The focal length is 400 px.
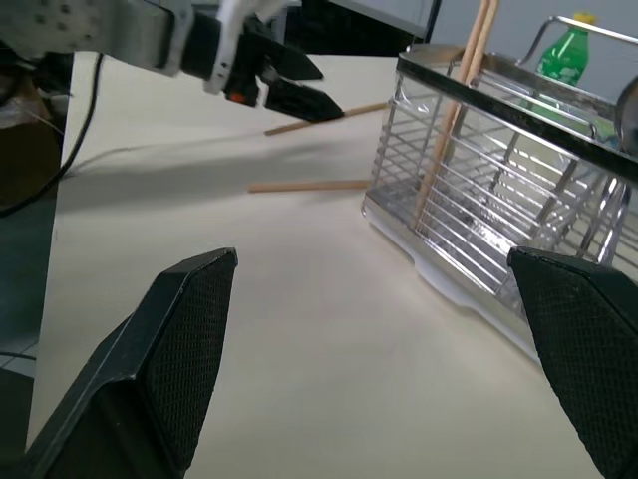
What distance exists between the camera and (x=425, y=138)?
0.28 meters

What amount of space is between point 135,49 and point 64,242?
0.524 ft

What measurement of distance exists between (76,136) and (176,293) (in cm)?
41.4

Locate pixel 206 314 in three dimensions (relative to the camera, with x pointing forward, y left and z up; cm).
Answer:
(7.9, 2.2, -1.5)

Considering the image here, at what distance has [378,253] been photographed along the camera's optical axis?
0.33 metres

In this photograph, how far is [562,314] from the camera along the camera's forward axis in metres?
0.08

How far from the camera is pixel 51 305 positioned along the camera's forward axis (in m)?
0.25

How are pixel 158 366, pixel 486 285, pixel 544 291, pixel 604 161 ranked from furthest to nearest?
pixel 486 285 → pixel 604 161 → pixel 544 291 → pixel 158 366

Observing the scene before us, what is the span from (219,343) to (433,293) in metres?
0.25

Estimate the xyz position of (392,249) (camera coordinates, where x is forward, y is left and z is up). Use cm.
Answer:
(33.9, -6.6, -1.0)

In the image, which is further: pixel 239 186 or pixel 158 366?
pixel 239 186

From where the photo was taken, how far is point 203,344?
0.08 m

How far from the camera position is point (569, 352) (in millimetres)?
75

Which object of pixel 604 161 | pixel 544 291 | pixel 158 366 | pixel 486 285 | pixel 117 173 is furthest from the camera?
pixel 117 173

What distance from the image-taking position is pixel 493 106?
226 millimetres

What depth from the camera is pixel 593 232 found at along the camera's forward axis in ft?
0.69

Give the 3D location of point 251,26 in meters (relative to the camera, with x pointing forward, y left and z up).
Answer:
(0.326, 0.052, 0.175)

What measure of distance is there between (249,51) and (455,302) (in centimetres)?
26.3

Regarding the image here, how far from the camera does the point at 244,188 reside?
14.96 inches

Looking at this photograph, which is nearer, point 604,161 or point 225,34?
point 604,161

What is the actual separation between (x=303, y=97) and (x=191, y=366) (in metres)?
0.34
